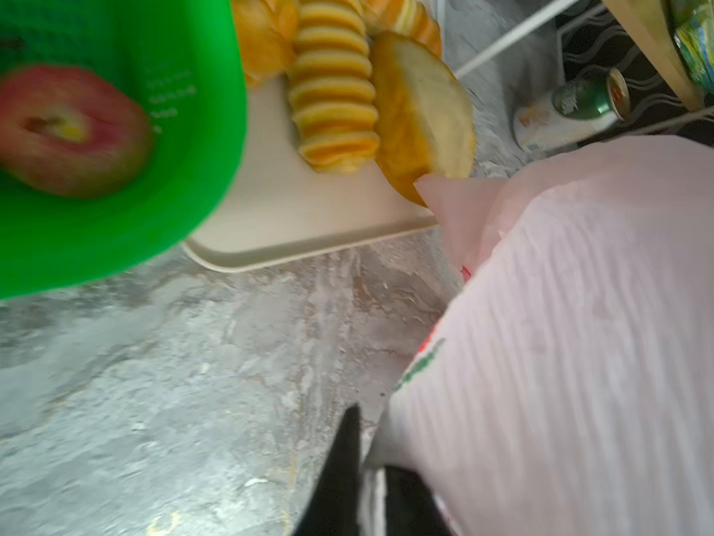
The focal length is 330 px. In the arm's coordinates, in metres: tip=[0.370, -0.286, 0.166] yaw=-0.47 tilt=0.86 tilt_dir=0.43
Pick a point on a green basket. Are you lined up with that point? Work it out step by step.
Green basket: at (132, 16)
Going straight down, the gripper lands at: (230, 357)
Error right in the image ≈ -0.070 m
Error up in the image ≈ 0.172 m
Image right, in the arm's axes = (cos(yaw), sin(yaw)) = (cos(-0.47), sin(-0.47)) = (0.892, -0.453)
Image up, in the arm's axes = (-sin(yaw), cos(yaw)) = (0.453, 0.892)
Move = error right × image right + error up × image up = -0.070 × (0.892, -0.453) + 0.172 × (0.453, 0.892) = (0.015, 0.185) m
Target = tip + move = (0.370, -0.286) + (0.015, 0.185) = (0.385, -0.101) m
Length of the move = √(0.015² + 0.185²) = 0.186 m
Lined up (within 0.02 m)? 0.186 ≥ 0.02, so no
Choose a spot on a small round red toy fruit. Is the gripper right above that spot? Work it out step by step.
Small round red toy fruit: at (65, 131)
Going straight down, the gripper lands at: (230, 357)
Error right in the image ≈ -0.085 m
Error up in the image ≈ 0.099 m
Image right, in the arm's axes = (cos(yaw), sin(yaw)) = (cos(-0.47), sin(-0.47)) = (0.892, -0.453)
Image up, in the arm's axes = (-sin(yaw), cos(yaw)) = (0.453, 0.892)
Move = error right × image right + error up × image up = -0.085 × (0.892, -0.453) + 0.099 × (0.453, 0.892) = (-0.031, 0.127) m
Target = tip + move = (0.370, -0.286) + (-0.031, 0.127) = (0.339, -0.159) m
Length of the move = √((-0.031)² + 0.127²) = 0.131 m
Lined up (within 0.02 m)? 0.131 ≥ 0.02, so no
